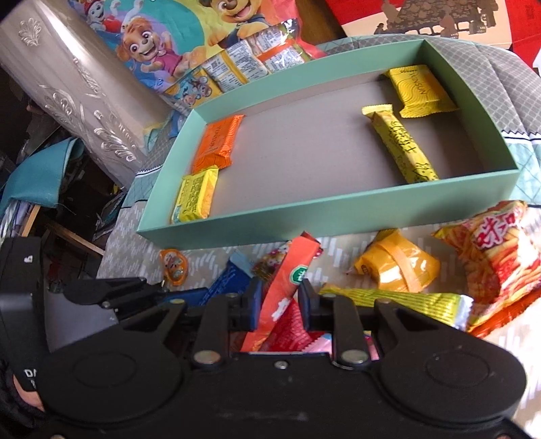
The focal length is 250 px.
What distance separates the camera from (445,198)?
15.0 centimetres

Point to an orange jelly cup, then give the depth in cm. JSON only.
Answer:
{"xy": [174, 265], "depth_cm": 27.2}

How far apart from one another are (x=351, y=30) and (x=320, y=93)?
0.579ft

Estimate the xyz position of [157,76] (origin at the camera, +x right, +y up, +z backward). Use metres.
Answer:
(-0.245, 0.294, -0.396)

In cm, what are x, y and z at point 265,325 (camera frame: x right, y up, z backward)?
(-0.7, -5.4, -12.4)

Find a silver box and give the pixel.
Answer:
[74,95]

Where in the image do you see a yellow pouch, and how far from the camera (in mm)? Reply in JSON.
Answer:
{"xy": [395, 267], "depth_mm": 158}

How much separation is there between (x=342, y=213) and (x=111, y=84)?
66.6cm

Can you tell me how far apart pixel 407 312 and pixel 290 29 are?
0.431m

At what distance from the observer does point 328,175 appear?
0.253 metres

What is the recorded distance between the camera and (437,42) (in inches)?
10.65

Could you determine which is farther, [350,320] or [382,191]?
[382,191]

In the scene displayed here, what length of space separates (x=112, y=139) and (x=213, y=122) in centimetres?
36.1

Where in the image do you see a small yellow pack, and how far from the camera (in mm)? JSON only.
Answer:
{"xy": [196, 196], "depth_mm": 303}

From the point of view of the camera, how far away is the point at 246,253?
254mm

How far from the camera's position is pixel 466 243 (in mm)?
131

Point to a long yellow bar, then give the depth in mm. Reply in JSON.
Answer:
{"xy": [402, 145], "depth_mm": 201}

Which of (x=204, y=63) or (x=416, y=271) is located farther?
(x=204, y=63)

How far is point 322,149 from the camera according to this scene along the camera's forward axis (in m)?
0.275

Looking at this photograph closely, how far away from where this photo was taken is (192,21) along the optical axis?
0.324 m

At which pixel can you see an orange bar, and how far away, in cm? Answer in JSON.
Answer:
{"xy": [218, 142], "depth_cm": 34.3}

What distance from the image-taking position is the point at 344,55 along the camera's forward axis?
0.896ft

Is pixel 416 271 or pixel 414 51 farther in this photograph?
pixel 414 51
